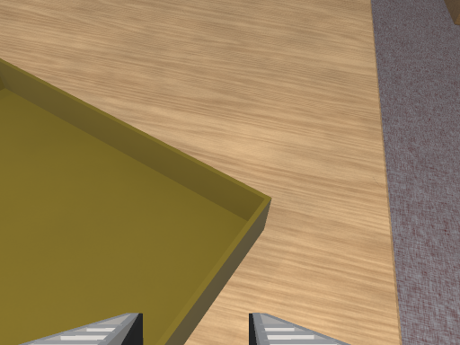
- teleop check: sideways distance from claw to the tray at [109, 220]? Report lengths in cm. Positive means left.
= +5.1
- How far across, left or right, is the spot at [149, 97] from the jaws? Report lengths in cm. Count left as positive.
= +4.7
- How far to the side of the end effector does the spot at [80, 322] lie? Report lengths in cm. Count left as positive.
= +5.1
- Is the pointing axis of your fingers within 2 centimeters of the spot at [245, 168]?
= no
